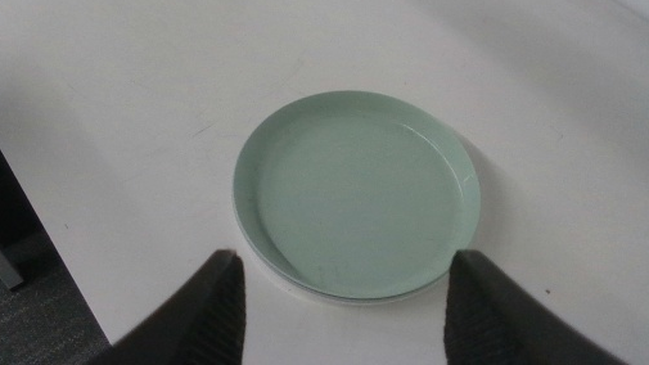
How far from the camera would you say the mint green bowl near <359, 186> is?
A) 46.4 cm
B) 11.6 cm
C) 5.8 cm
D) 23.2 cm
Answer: A
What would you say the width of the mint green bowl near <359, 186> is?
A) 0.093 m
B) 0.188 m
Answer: B
